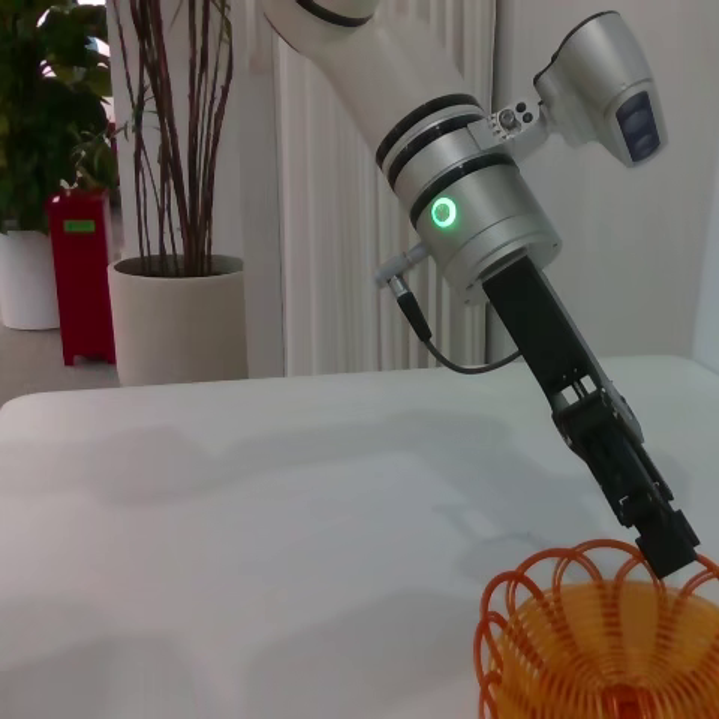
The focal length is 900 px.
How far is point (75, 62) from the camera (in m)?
2.90
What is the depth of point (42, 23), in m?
2.86
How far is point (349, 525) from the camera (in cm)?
49.3
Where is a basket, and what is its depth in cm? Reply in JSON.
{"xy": [617, 644], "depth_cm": 36.0}
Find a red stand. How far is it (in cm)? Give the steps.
Location: (78, 216)
Edge pixels: (77, 192), (85, 355)
Size in pixels = √((85 - 77)² + (355 - 192)²) = 163 px
True size ≈ 50.2 cm
Depth = focal length × true size / size in pixels = 900 × 50.2 / 163 = 277.2 cm
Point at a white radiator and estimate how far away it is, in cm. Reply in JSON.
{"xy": [345, 220], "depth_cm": 165.3}
